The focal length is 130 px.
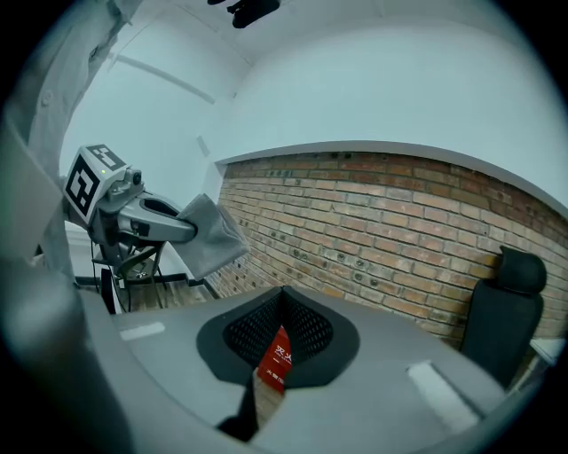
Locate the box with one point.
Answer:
(276, 358)

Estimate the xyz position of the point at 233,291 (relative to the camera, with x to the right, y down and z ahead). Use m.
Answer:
(-0.450, 0.620, 1.081)

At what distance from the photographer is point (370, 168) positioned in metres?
0.567

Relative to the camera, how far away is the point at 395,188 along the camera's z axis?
496mm

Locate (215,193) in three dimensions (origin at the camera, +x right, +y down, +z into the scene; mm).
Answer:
(-751, -312, 1350)

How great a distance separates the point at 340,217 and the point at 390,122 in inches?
19.26

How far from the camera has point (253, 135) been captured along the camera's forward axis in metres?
0.891

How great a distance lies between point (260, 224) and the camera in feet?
3.130

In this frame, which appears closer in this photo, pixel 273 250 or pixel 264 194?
pixel 273 250

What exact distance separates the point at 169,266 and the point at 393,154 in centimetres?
212.4

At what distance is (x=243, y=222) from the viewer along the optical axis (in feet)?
3.513

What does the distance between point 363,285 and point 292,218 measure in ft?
1.727

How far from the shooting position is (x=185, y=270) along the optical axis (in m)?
1.338

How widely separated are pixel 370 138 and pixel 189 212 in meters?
0.651

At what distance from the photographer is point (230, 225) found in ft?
0.605

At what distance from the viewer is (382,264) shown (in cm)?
50.4

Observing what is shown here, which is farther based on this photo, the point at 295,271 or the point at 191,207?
the point at 295,271

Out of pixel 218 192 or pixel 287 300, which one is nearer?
pixel 287 300
